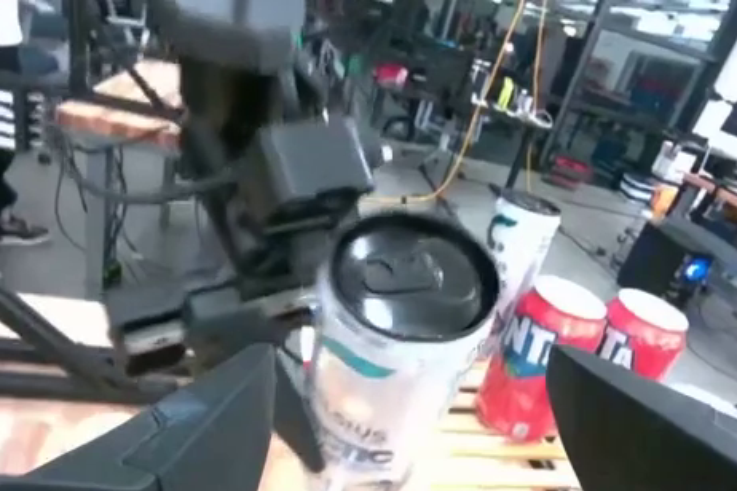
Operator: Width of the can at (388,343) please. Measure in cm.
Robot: approximately 5.4 centimetres
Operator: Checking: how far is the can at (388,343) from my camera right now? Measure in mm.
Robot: approximately 150 millimetres
